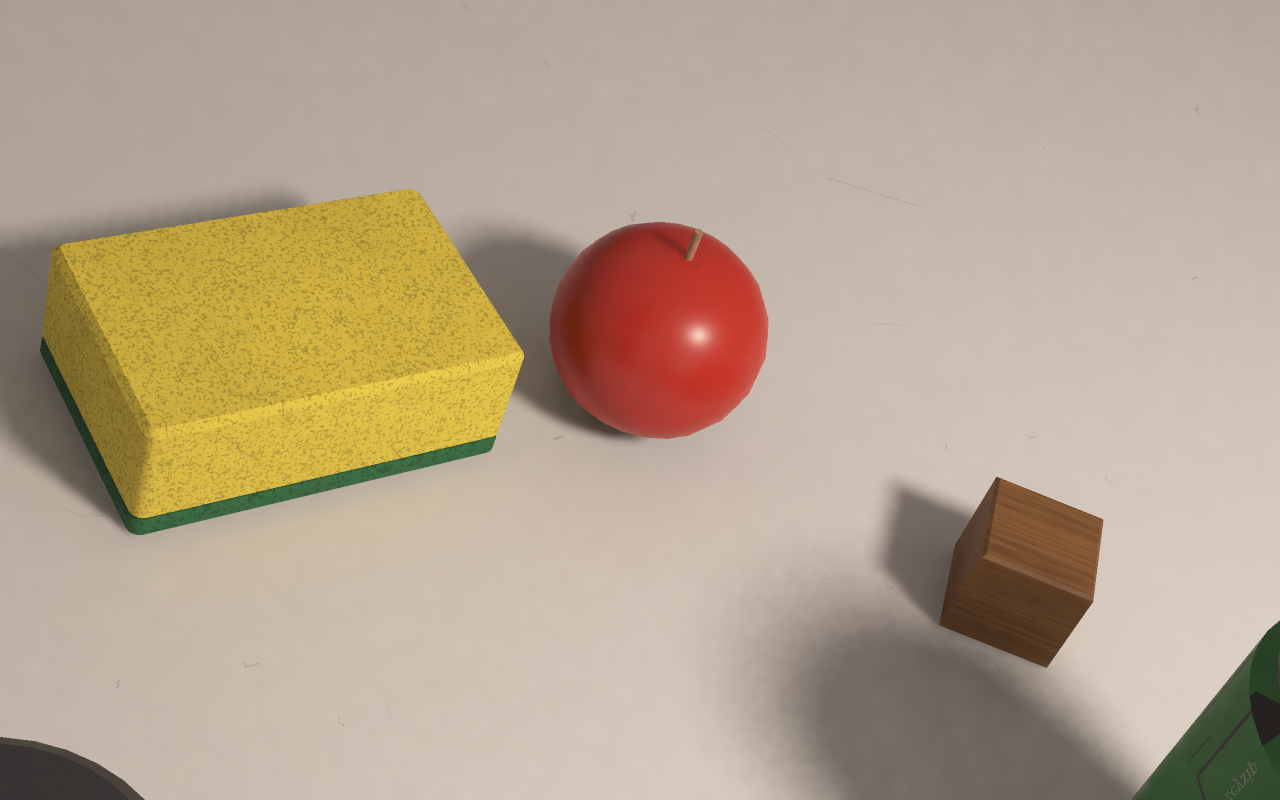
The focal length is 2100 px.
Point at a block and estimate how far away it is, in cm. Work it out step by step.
Position in the image: (1022, 572)
Edge pixels: (994, 646), (1053, 499)
Size in the image = √((1053 − 994)² + (646 − 499)²) = 158 px
Real size ≈ 4.6 cm
Depth = focal length × real size / size in the image = 2100 × 4.6 / 158 = 61.1 cm
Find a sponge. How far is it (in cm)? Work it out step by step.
Position in the image: (274, 355)
Edge pixels: (63, 398), (487, 297)
Size in the image = √((487 − 63)² + (398 − 297)²) = 436 px
Real size ≈ 11.9 cm
Depth = focal length × real size / size in the image = 2100 × 11.9 / 436 = 57.3 cm
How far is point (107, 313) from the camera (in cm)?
54.7
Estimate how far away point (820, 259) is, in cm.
71.2
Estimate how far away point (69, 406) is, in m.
0.57
